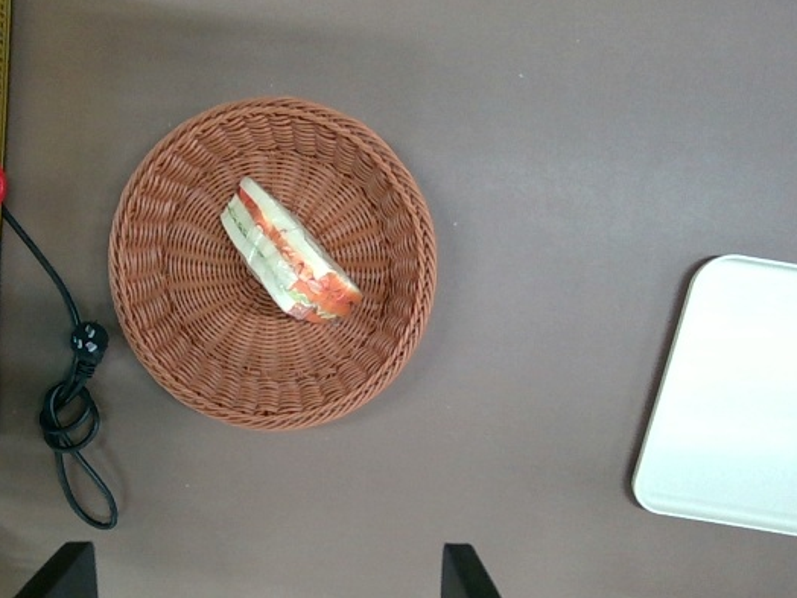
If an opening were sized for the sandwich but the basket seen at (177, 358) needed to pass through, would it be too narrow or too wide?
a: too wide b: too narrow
b: too narrow
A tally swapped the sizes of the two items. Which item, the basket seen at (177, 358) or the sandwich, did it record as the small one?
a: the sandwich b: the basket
b: the basket
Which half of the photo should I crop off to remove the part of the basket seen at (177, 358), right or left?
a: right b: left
b: left
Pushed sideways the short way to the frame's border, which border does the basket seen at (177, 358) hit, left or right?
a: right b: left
b: left
